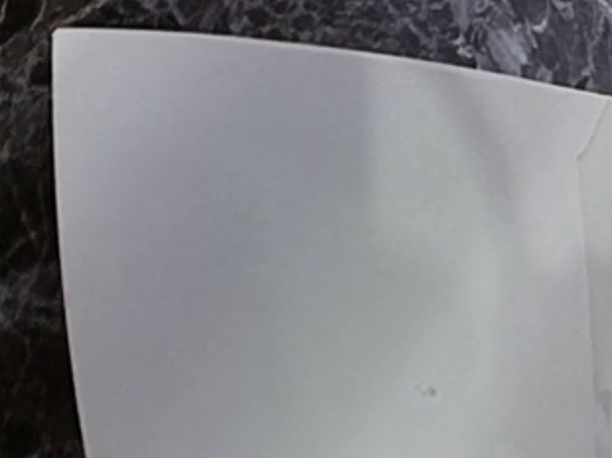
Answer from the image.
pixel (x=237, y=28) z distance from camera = 9.5 cm.
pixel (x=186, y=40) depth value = 9.1 cm.
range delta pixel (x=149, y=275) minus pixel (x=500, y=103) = -3.4 cm.
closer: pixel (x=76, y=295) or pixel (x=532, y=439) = Pixel (x=76, y=295).
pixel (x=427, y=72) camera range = 11.0 cm.
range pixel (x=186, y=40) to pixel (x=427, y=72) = 4.1 cm.
